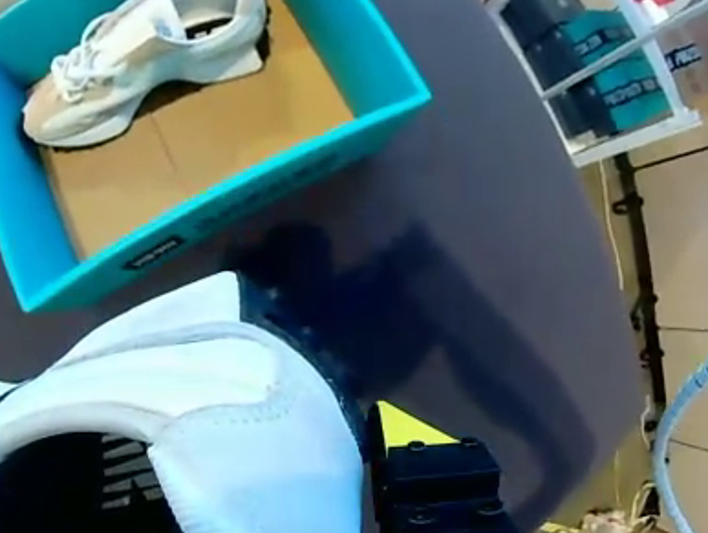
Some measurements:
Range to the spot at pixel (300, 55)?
Roughly 0.41 m from the viewpoint.

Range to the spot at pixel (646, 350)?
Roughly 1.64 m from the viewpoint.

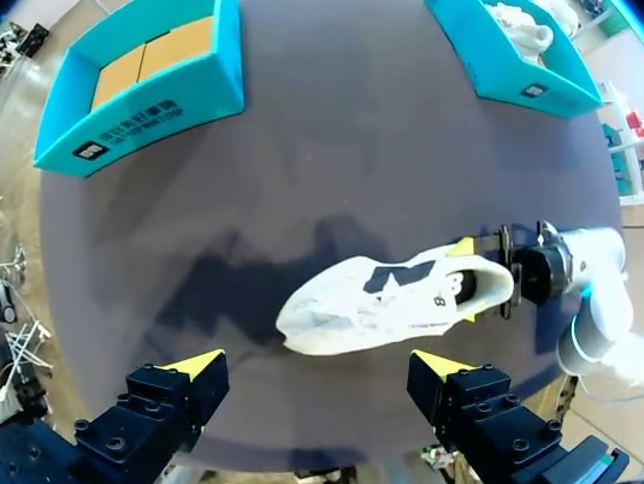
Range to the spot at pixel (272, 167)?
Roughly 0.34 m from the viewpoint.

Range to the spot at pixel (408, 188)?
Roughly 0.34 m from the viewpoint.

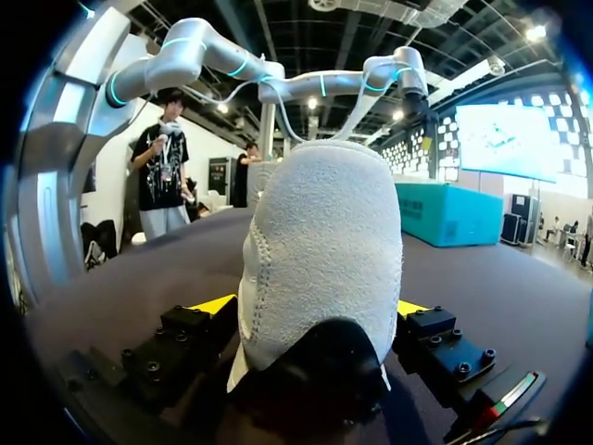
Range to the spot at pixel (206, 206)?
Roughly 3.66 m from the viewpoint.

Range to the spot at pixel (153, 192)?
Roughly 1.06 m from the viewpoint.

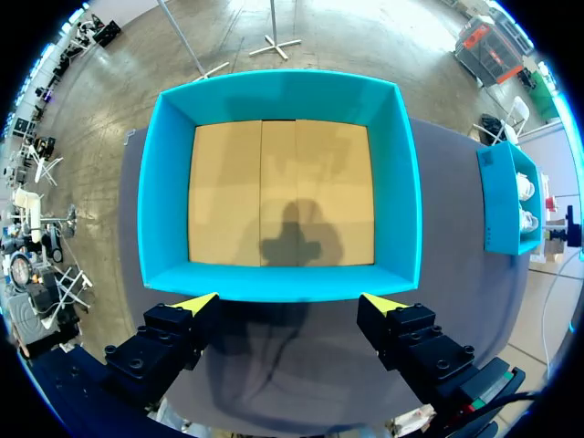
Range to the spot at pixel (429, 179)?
Roughly 0.35 m from the viewpoint.

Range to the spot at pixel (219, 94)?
Roughly 0.24 m from the viewpoint.

